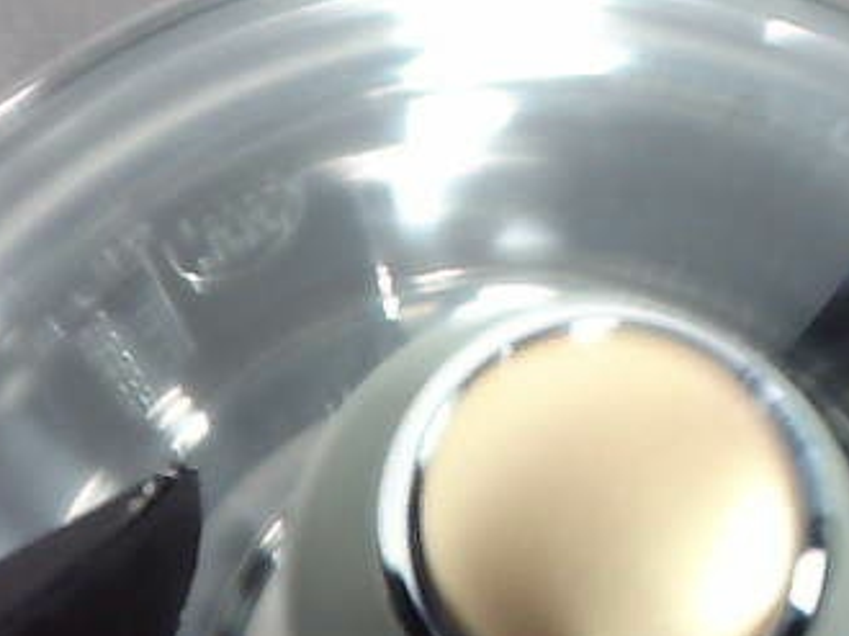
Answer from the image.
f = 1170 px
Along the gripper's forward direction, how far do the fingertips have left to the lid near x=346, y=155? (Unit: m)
0.088
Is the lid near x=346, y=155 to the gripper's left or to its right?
left
